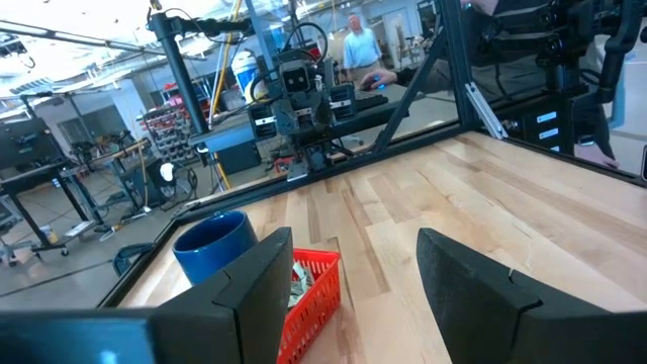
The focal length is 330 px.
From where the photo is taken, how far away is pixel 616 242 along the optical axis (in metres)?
0.332

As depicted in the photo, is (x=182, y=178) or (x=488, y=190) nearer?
(x=488, y=190)

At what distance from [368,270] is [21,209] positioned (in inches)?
157.99

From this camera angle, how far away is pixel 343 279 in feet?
1.336

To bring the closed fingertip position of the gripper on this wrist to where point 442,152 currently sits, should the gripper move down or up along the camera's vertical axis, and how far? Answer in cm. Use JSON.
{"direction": "up", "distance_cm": 8.7}

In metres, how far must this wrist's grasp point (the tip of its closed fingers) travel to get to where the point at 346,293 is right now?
0.295

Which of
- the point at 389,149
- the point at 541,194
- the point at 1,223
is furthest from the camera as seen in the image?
the point at 1,223

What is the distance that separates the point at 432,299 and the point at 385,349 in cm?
23.9

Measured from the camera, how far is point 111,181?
146.49 inches

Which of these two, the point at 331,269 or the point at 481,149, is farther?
the point at 481,149

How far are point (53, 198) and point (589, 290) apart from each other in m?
4.565

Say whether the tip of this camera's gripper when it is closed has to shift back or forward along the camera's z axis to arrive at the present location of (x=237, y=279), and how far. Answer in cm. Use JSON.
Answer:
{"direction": "back", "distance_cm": 4.0}

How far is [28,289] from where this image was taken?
2.415 metres

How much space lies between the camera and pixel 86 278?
89.83 inches

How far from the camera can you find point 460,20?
679 mm

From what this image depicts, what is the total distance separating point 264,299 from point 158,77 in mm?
4285

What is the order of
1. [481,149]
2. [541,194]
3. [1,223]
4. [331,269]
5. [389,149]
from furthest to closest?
1. [1,223]
2. [389,149]
3. [481,149]
4. [541,194]
5. [331,269]

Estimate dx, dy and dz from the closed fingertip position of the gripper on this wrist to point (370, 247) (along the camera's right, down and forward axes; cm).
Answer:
(5.0, 6.6, 34.1)

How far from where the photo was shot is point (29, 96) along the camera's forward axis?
3.276 metres

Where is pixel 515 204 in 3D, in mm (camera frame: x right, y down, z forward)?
(256, 27, 442)

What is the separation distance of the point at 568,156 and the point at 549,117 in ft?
1.069

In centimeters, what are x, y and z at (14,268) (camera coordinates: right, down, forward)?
(-280.4, 75.0, 291.7)

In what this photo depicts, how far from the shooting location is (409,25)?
10.758 ft

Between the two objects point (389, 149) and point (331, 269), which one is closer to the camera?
point (331, 269)

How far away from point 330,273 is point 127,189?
363.0cm

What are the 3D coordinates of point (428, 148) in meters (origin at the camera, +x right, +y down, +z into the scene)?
(0.224, -0.082, 0.722)

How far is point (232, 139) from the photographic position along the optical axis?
1029 millimetres
